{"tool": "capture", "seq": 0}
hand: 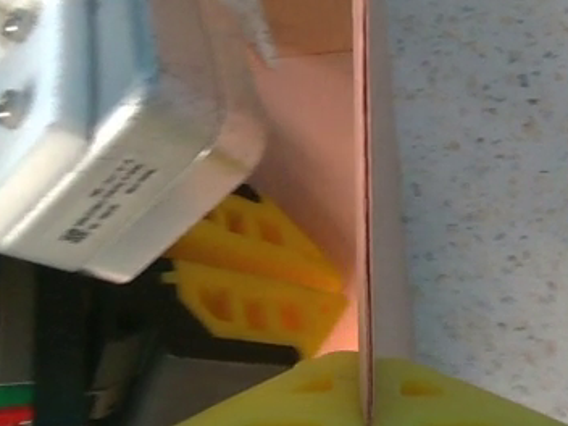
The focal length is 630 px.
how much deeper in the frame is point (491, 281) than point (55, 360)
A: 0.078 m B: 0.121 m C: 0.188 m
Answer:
A: 0.078 m
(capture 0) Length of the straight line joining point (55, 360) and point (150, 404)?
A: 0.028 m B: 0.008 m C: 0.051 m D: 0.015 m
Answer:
A: 0.028 m
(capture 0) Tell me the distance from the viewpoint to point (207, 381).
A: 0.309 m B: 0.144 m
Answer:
B: 0.144 m
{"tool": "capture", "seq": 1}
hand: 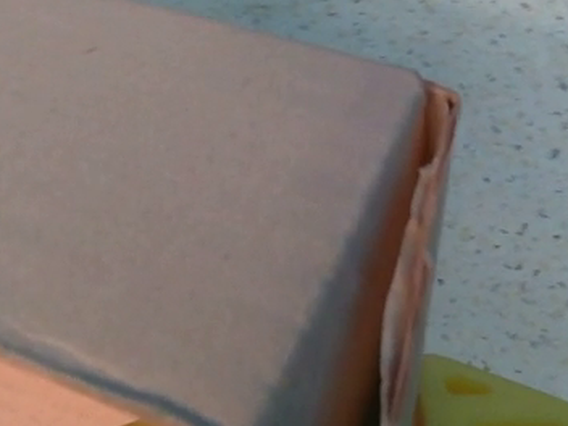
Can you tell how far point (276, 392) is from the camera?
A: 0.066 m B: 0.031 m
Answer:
A: 0.066 m
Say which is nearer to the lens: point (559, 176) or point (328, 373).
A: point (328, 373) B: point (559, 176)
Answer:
A: point (328, 373)
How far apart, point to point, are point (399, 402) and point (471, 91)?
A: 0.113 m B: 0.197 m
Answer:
B: 0.197 m
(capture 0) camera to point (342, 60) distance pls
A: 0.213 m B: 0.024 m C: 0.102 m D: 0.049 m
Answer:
A: 0.213 m
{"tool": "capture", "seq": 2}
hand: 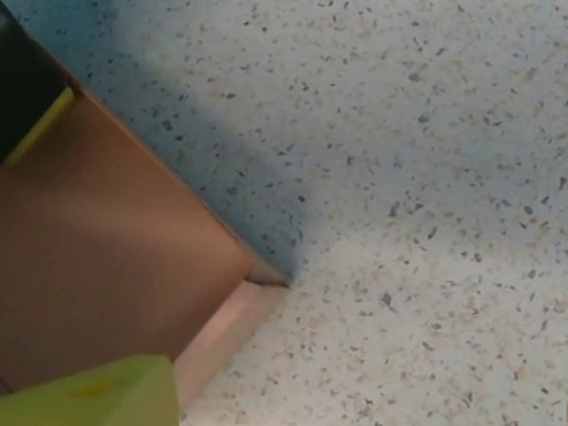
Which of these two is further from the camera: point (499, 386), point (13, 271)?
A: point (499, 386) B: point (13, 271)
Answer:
B: point (13, 271)
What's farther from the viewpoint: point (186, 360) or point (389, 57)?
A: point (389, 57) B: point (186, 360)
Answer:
A: point (389, 57)
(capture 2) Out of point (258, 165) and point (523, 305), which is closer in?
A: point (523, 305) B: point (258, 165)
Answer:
A: point (523, 305)
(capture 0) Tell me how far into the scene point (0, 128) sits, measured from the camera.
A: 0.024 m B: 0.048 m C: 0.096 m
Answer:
C: 0.096 m
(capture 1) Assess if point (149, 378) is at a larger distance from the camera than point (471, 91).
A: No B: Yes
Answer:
A: No
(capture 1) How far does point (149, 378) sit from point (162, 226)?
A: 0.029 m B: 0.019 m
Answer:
B: 0.019 m
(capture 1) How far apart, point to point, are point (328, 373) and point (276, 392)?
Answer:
0.007 m.
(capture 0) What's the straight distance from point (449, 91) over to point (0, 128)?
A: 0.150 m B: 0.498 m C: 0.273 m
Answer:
A: 0.150 m
